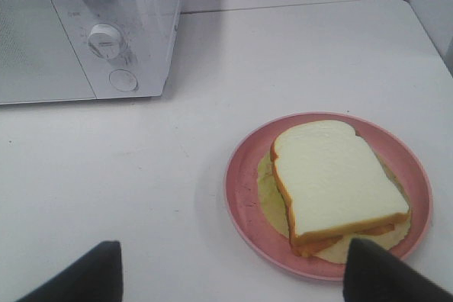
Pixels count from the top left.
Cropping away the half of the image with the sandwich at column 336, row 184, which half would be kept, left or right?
Left.
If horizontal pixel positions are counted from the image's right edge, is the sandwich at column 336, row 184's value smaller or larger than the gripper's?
Smaller.
